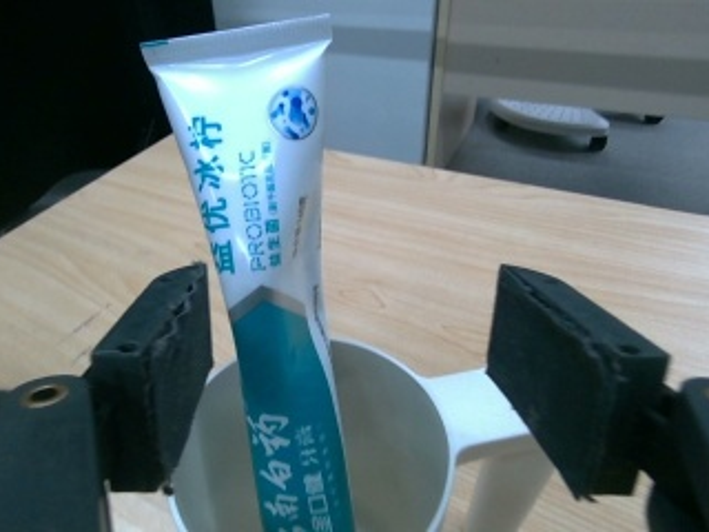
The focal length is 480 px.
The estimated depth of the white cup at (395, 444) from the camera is 0.155 m.
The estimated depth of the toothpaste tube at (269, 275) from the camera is 0.117 m.
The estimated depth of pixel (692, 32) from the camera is 1.099 m.
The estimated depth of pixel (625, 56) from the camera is 1.171 m.
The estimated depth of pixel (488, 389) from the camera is 0.139 m.
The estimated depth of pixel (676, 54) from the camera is 1.132 m.
